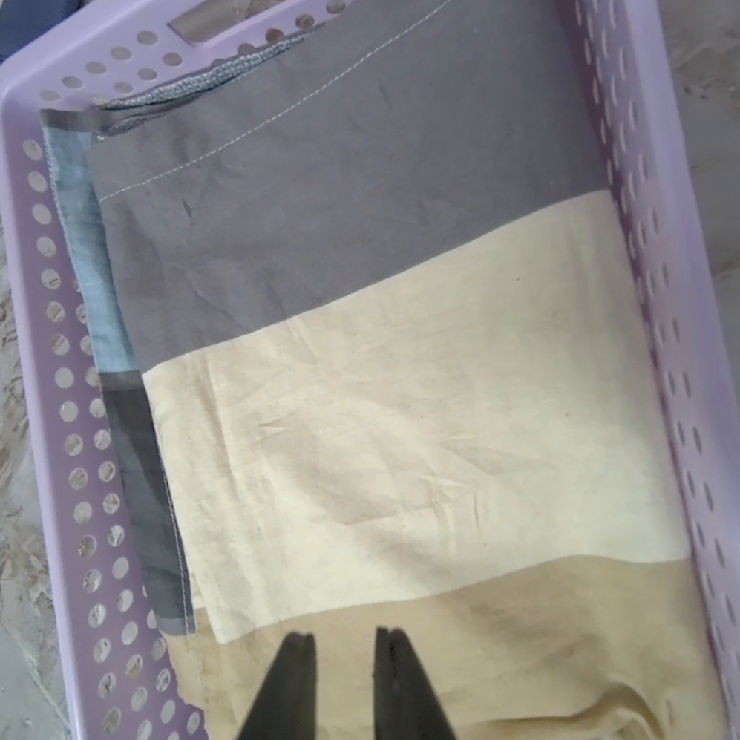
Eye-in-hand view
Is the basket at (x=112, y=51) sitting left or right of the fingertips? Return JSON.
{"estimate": "left"}
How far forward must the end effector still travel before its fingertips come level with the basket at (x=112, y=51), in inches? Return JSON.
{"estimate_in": 7.2}
